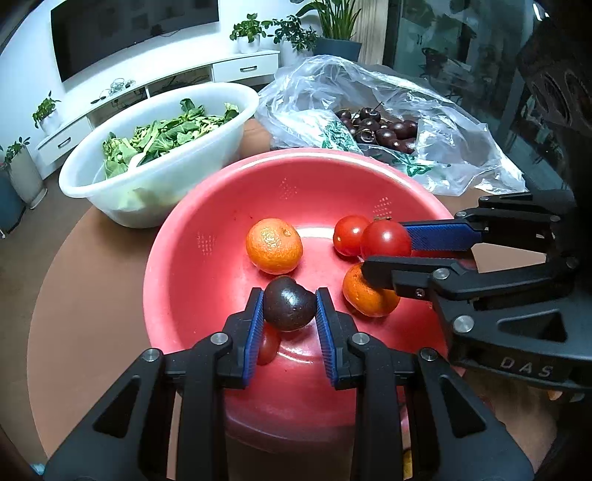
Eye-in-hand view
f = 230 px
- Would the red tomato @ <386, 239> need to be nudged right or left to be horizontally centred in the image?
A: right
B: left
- B
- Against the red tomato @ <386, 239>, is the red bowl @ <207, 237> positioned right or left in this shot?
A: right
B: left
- B
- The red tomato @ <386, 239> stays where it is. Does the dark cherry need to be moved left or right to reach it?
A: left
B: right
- B
